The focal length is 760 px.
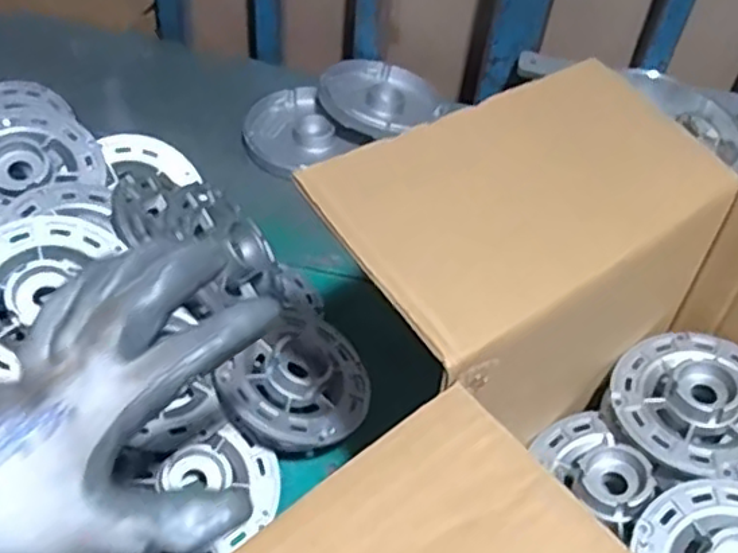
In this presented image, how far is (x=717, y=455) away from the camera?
0.436 metres

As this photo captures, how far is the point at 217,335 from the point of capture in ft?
1.095

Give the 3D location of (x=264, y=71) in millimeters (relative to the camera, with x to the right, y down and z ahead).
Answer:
(-114, -226, 851)

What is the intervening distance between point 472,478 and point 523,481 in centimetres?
2.0

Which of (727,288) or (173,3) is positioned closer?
(727,288)

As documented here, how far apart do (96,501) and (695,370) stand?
355 millimetres

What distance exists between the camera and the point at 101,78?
2.811 ft

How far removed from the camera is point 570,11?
2.611ft

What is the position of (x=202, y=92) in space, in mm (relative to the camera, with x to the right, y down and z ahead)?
(-177, -197, 827)

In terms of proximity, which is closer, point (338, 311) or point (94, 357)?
point (94, 357)

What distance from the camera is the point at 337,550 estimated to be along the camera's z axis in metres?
0.284

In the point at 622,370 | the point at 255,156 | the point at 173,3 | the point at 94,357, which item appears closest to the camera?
the point at 94,357

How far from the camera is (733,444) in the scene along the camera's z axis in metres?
0.444

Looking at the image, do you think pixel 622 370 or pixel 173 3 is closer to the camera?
pixel 622 370

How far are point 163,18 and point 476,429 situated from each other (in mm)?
789

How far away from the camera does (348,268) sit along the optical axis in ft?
2.263

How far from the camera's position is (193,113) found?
81.1 cm

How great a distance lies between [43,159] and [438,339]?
1.236ft

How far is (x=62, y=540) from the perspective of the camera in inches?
11.99

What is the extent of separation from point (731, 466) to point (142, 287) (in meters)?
0.342

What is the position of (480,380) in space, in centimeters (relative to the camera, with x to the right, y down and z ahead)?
(5.2, 4.9, 35.4)

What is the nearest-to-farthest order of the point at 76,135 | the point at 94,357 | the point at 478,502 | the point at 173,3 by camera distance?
the point at 478,502 → the point at 94,357 → the point at 76,135 → the point at 173,3

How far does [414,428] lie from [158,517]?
11.2 centimetres
